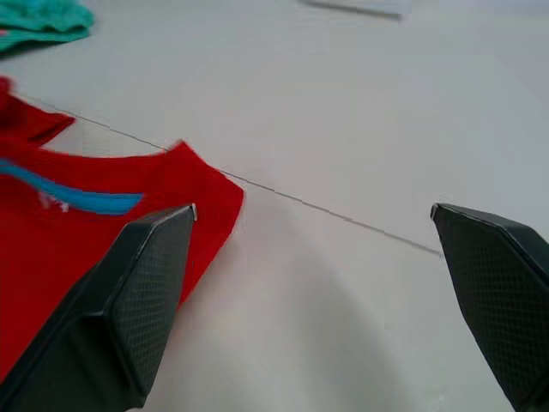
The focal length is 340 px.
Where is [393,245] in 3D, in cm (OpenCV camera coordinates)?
(5.8, 2.1, 16.8)

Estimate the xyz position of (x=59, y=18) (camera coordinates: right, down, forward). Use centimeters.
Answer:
(-27.0, -23.1, 41.8)

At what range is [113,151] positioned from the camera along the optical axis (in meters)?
0.237

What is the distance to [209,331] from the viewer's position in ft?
0.452

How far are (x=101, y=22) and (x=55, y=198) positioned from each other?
1.314 ft

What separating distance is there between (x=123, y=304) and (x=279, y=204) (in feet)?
0.452

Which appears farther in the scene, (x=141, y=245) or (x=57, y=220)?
(x=57, y=220)

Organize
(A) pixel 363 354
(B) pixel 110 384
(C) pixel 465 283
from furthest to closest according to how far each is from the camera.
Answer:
(A) pixel 363 354
(C) pixel 465 283
(B) pixel 110 384

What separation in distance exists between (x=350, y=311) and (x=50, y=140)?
0.246 metres

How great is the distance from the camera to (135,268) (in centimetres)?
6.2

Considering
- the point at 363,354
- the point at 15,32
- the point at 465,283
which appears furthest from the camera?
the point at 15,32

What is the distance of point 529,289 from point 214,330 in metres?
0.112

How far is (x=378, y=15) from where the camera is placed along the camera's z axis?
1.418ft

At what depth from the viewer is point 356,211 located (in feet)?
0.613

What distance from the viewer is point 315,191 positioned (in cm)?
20.0

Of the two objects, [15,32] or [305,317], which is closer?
[305,317]

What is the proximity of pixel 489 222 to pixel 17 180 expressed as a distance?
23.2 centimetres

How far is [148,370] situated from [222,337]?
0.072 m

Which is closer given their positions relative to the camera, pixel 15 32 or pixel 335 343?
pixel 335 343

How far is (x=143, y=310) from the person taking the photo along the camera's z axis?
2.56 inches

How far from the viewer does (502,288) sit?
0.223 ft

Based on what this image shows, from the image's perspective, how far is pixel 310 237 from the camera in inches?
6.86

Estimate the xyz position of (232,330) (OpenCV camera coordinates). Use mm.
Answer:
(-18, 52, 138)
